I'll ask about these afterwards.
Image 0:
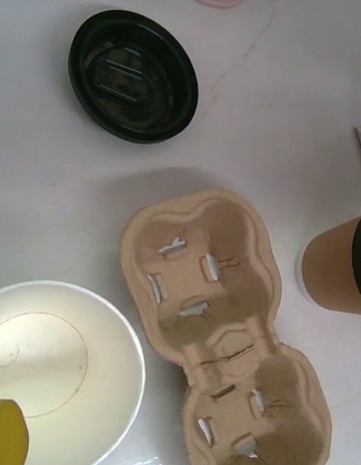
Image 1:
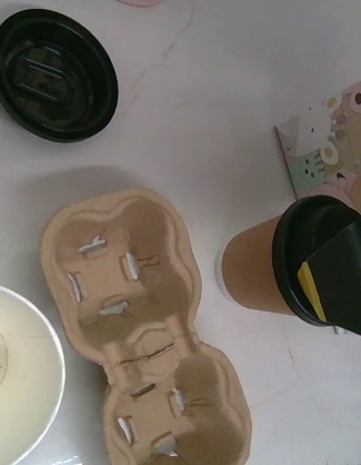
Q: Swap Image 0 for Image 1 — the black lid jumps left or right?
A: left
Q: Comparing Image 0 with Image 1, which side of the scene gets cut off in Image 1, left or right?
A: left
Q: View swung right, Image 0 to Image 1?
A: yes
